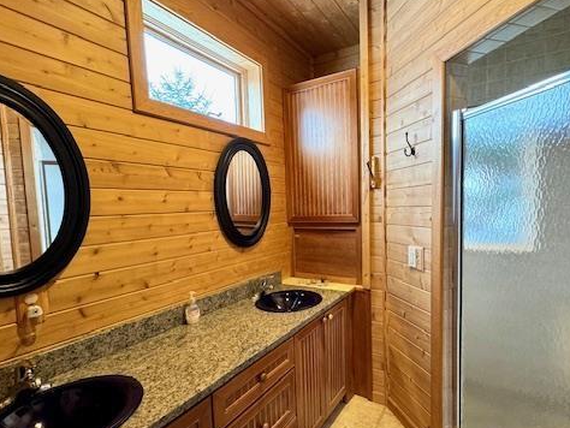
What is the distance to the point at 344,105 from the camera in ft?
7.27

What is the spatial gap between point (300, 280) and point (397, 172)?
1143mm

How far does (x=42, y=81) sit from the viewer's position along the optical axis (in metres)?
1.20

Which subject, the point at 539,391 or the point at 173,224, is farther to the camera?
the point at 173,224

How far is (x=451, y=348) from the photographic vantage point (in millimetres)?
1493

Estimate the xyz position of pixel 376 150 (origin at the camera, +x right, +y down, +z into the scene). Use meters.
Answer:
(0.64, -0.43, 2.07)

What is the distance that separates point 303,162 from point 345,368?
5.20 feet

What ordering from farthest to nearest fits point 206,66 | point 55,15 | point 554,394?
point 206,66, point 55,15, point 554,394

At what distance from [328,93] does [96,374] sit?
7.06ft

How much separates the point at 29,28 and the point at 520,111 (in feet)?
6.14

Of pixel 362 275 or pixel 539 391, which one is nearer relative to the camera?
pixel 539 391

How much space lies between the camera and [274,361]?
1.37 meters

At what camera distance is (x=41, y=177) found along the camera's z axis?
3.90 feet

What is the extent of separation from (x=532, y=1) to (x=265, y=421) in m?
1.94

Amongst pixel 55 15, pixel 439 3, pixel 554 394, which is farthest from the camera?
pixel 439 3

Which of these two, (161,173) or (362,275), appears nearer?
(161,173)

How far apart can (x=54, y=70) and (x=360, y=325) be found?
2170 millimetres

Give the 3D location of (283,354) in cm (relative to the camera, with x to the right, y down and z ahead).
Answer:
(0, 69, 144)

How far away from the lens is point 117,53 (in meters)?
1.43

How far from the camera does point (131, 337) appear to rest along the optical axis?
54.2 inches

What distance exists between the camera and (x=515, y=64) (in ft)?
5.59

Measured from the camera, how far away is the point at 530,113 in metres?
1.15

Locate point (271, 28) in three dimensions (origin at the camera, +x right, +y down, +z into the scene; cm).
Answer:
(-9, -138, 237)
